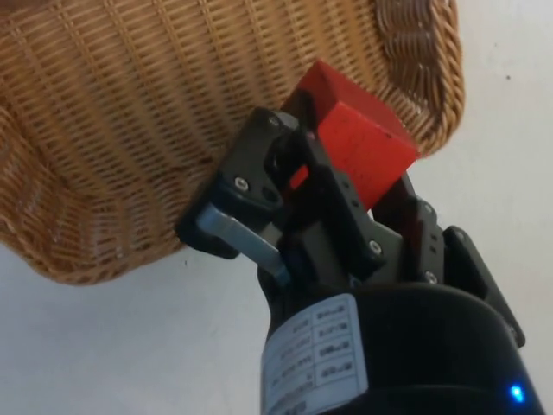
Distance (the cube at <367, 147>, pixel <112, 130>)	19.7 cm
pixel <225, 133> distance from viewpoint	36.3 cm
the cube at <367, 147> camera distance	21.7 cm
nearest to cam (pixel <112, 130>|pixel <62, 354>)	pixel <112, 130>
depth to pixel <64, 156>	35.0 cm
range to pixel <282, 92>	35.6 cm
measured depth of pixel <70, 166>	35.4 cm
